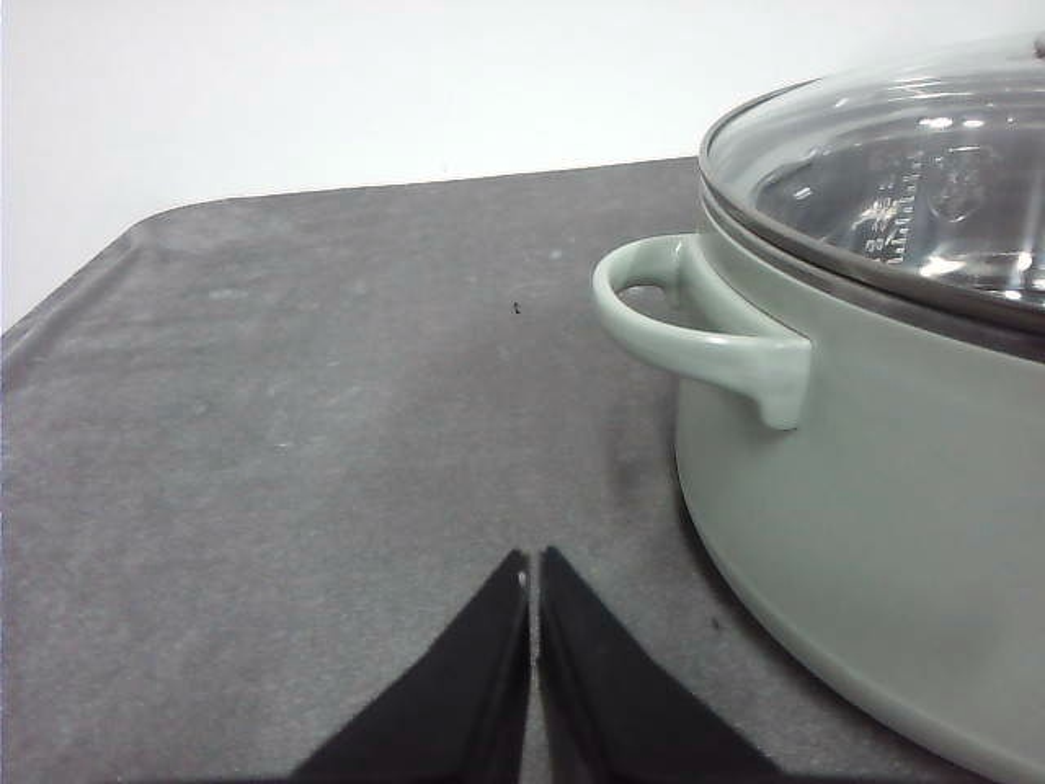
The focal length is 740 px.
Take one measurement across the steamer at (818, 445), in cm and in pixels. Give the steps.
True size ≈ 21.6 cm
Edge pixels: (818, 79), (818, 677)
Apparent size = 677 - 79 = 598 px
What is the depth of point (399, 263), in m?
0.560
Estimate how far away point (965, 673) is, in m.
0.172
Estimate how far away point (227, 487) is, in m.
0.346
